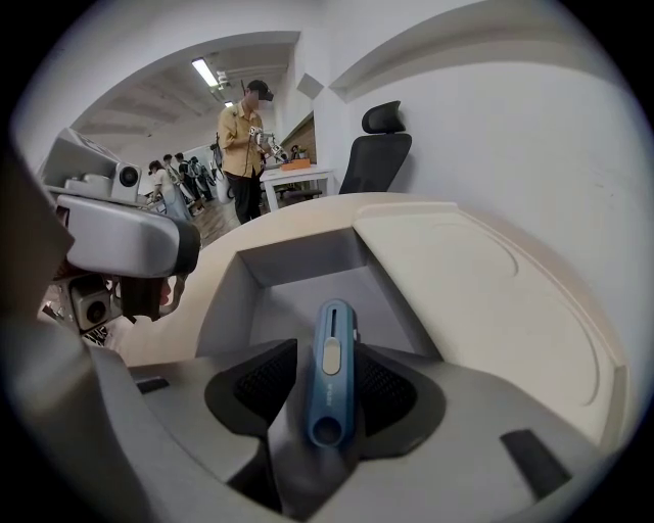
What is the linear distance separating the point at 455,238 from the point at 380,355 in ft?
0.420

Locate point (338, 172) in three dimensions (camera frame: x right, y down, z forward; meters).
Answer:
(0.095, -0.811, 1.263)

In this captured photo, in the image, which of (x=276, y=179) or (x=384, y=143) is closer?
(x=384, y=143)

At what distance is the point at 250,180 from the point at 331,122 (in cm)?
96.2

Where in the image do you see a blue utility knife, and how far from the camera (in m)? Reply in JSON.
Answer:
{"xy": [331, 374], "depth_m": 0.084}

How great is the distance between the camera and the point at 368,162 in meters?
0.875

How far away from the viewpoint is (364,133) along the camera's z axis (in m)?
0.986

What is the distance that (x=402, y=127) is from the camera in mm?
607

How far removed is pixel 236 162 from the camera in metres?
1.165

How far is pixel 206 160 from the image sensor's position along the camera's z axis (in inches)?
139.54

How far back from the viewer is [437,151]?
538mm

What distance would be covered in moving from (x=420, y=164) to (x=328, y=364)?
0.939m

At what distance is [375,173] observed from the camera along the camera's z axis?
0.815m

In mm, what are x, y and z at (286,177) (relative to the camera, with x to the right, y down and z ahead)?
(-319, -665, 1090)

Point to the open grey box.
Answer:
(295, 254)

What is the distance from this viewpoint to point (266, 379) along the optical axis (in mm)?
64

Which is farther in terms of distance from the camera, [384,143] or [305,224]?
[384,143]

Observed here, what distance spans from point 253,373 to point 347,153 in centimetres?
163.3

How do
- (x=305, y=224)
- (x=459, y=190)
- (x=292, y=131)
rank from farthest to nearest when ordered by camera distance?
(x=292, y=131) > (x=459, y=190) > (x=305, y=224)
